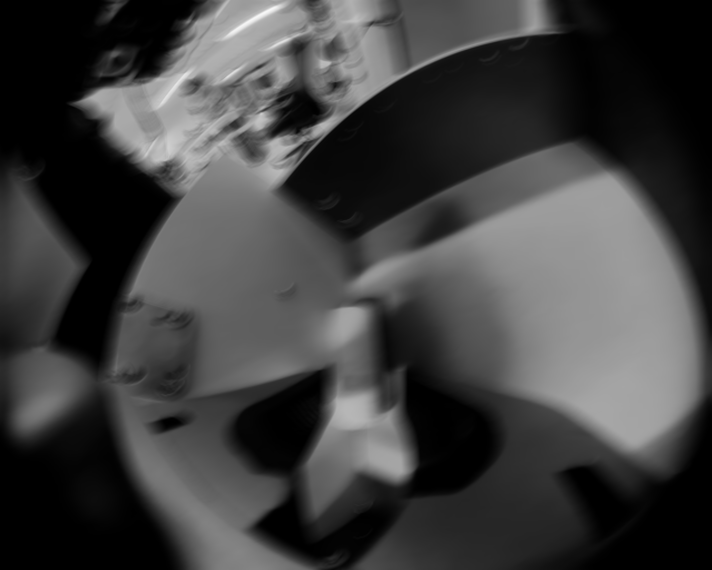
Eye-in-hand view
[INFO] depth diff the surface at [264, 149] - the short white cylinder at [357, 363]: 1.635 m
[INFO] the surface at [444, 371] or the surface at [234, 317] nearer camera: the surface at [234, 317]
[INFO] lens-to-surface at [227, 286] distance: 0.077 m
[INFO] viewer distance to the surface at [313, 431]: 0.075 m
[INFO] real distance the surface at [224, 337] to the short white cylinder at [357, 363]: 0.083 m
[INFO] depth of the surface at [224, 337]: 0.070 m
